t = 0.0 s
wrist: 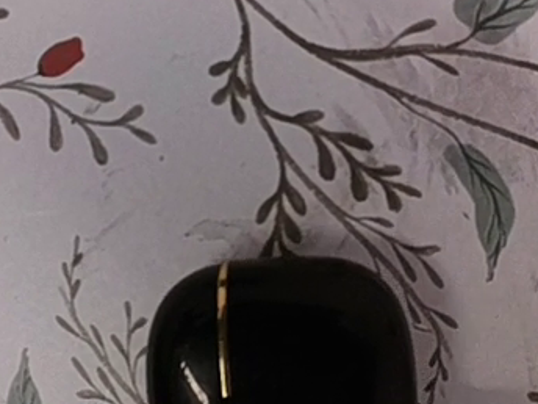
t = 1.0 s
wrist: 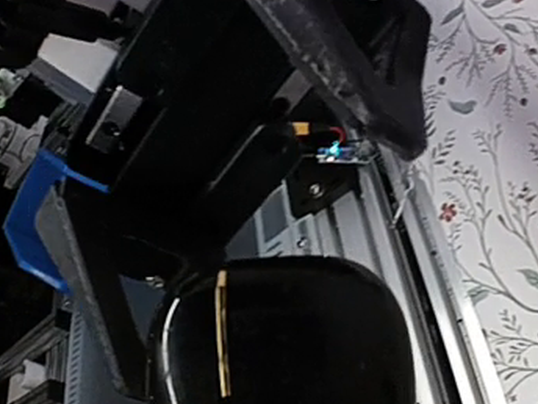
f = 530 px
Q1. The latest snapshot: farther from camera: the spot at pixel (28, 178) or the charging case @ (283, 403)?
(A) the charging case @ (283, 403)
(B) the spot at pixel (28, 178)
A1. (B)

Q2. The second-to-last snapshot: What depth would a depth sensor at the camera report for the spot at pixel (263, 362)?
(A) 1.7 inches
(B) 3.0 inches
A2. (B)

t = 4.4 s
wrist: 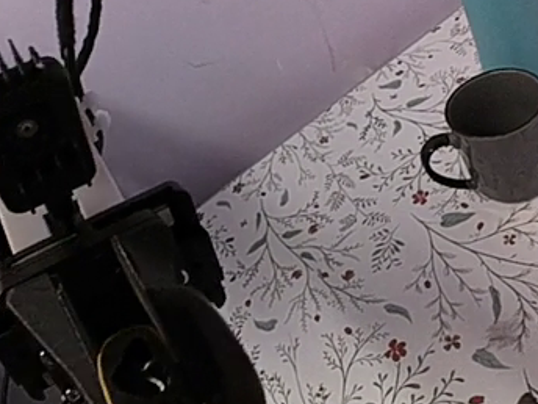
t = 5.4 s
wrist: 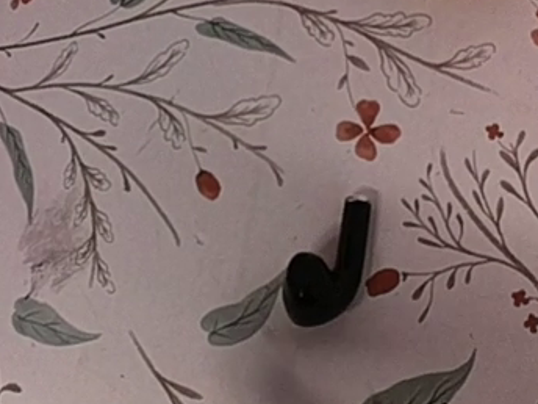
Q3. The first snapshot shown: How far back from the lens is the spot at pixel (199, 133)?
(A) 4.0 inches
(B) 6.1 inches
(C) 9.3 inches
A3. (A)

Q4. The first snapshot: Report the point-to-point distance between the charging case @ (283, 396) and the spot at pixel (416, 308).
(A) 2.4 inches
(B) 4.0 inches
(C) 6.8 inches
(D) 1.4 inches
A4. (D)

